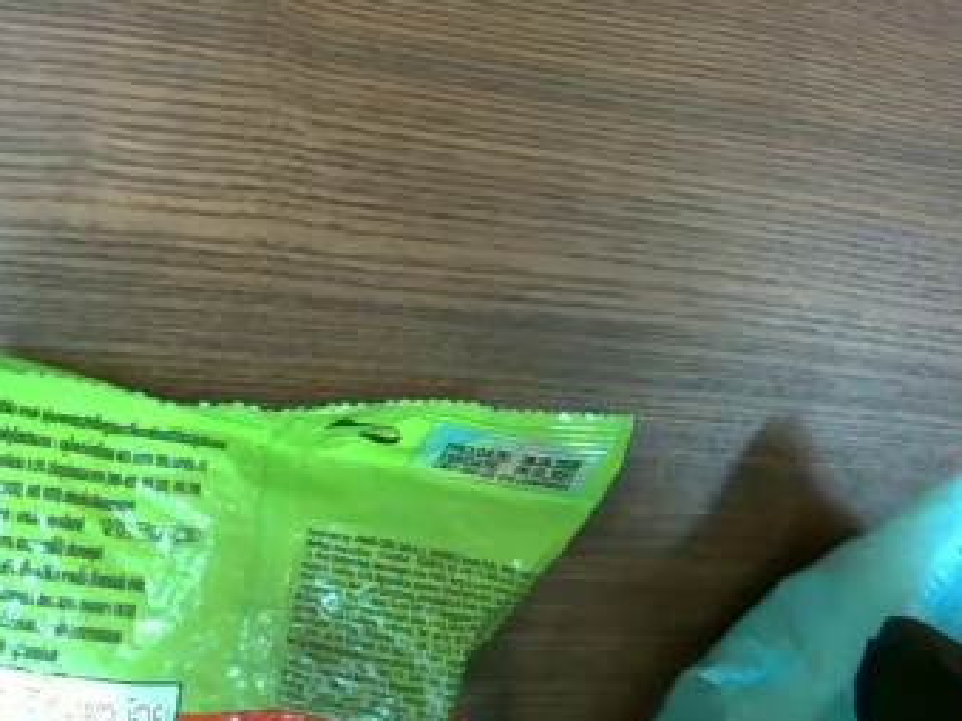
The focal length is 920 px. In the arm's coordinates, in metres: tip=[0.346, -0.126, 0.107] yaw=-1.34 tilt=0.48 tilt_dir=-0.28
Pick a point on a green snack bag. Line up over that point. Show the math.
Green snack bag: pixel (228, 574)
Where the gripper would land: (287, 496)
Error right in the image ≈ -0.012 m
Error up in the image ≈ -0.015 m
Image right, in the arm's axes = (cos(yaw), sin(yaw)) = (cos(-1.34), sin(-1.34)) = (0.229, -0.973)
Image up, in the arm's axes = (-sin(yaw), cos(yaw)) = (0.973, 0.229)
Move = error right * image right + error up * image up = -0.012 * (0.229, -0.973) + (-0.015) * (0.973, 0.229) = (-0.017, 0.008) m
Target = tip + move = (0.346, -0.126) + (-0.017, 0.008) = (0.329, -0.118) m
Distance to move = sqrt((-0.017)^2 + 0.008^2) = 0.019 m
Lined up before the move (within 0.02 m)? 0.019 < 0.02, so yes
